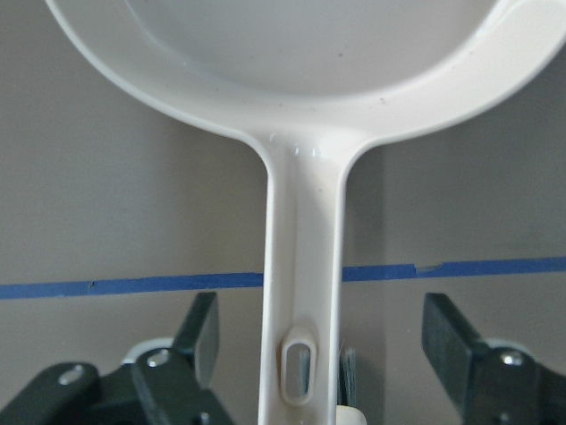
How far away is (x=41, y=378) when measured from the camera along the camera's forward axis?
0.096 m

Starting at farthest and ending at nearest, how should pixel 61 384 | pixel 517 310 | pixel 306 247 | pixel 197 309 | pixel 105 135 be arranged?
pixel 517 310
pixel 105 135
pixel 306 247
pixel 197 309
pixel 61 384

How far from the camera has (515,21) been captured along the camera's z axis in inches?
7.68

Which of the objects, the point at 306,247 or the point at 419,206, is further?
the point at 419,206

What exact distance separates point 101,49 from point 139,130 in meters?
0.057

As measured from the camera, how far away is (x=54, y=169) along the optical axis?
8.94 inches

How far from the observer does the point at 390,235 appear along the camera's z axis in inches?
9.40

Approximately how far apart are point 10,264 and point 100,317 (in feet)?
0.194

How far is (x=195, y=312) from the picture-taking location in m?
0.128

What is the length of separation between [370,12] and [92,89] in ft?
0.484

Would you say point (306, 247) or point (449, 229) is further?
point (449, 229)

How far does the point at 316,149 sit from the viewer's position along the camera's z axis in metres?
0.179

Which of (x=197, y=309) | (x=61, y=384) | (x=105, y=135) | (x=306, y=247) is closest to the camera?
(x=61, y=384)

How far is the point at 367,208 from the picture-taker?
9.24 inches

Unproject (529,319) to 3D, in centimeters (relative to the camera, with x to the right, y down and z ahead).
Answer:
(15.1, 6.6, 25.1)

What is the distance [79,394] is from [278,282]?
89 millimetres

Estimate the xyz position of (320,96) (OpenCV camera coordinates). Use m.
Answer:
(0.020, -0.061, 0.215)

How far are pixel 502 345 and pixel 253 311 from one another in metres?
0.161

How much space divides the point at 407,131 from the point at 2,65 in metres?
0.204

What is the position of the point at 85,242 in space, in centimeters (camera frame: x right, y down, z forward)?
(-11.3, 1.7, 23.7)

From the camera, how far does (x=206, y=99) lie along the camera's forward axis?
19.7 cm

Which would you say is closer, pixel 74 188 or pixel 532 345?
pixel 74 188

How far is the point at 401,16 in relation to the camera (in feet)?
0.676
